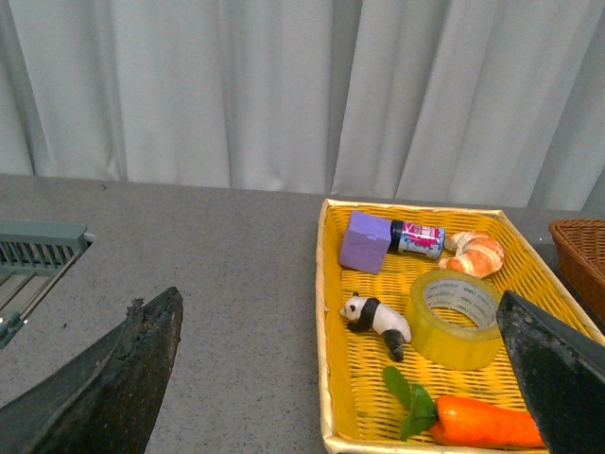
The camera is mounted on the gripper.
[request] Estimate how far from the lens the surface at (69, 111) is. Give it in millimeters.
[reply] 672 mm
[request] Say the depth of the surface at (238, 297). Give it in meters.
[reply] 0.496 m
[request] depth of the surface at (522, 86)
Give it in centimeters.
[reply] 62.1 cm
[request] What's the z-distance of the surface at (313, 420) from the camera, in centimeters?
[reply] 36.3 cm
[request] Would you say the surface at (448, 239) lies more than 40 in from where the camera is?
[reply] No
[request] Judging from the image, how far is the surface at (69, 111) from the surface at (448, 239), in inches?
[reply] 27.2 in
